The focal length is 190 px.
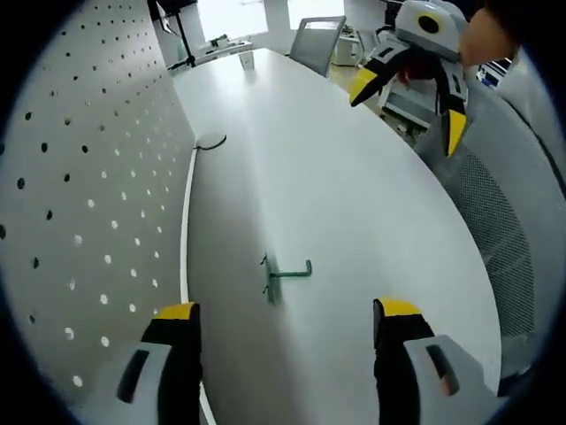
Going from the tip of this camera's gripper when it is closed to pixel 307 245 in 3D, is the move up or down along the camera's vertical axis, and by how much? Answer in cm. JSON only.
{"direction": "up", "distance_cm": 2.2}

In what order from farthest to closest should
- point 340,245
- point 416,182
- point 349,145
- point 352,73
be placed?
point 352,73 → point 349,145 → point 416,182 → point 340,245

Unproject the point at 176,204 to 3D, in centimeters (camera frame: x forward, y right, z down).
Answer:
(19.2, -12.7, -1.4)

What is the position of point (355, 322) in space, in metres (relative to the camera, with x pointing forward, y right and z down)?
(0.136, 0.061, 0.093)

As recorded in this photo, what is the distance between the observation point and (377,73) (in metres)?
0.130

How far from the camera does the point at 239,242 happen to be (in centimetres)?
18.9

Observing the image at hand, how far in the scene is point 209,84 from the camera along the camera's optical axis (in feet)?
1.826

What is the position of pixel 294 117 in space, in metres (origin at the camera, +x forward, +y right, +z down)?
(0.314, 0.018, -0.184)

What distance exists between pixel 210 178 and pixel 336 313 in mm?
229

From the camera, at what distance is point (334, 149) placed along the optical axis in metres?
0.255

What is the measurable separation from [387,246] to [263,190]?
15.5 cm

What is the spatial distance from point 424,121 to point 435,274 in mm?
1252

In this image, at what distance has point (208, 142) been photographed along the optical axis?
0.299 m

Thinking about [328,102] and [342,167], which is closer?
[342,167]

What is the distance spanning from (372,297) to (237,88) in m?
0.605

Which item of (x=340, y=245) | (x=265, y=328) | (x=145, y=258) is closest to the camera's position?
(x=145, y=258)

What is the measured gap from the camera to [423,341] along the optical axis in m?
0.048

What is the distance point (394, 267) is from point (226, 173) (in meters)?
0.238

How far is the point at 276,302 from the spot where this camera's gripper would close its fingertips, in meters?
0.040

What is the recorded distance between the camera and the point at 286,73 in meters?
0.509

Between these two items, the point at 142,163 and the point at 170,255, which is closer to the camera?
the point at 142,163

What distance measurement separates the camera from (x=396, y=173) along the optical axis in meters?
0.221

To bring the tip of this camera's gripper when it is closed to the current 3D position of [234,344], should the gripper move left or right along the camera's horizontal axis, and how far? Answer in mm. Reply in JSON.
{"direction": "left", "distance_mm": 42}

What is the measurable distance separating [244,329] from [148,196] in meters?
0.149

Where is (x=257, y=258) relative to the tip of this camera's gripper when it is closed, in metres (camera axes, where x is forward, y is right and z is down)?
(0.054, -0.024, -0.009)

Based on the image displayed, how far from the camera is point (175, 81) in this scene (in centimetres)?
85.1

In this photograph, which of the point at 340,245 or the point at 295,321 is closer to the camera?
the point at 295,321
